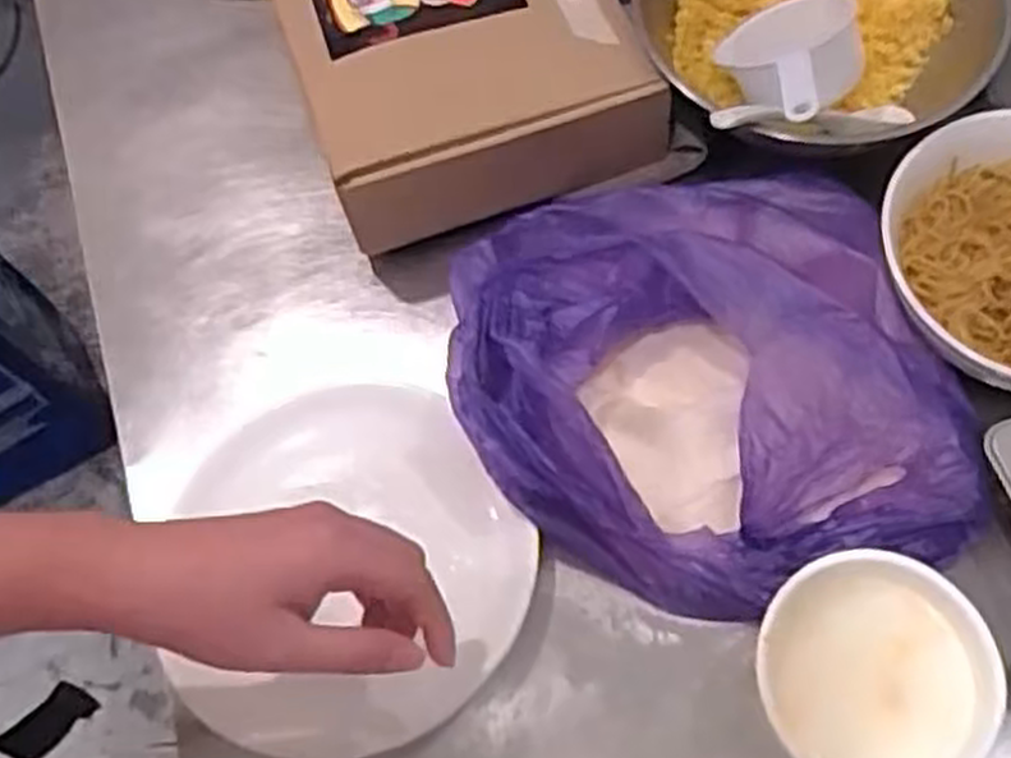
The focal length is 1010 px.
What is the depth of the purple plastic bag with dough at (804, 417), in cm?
56.4
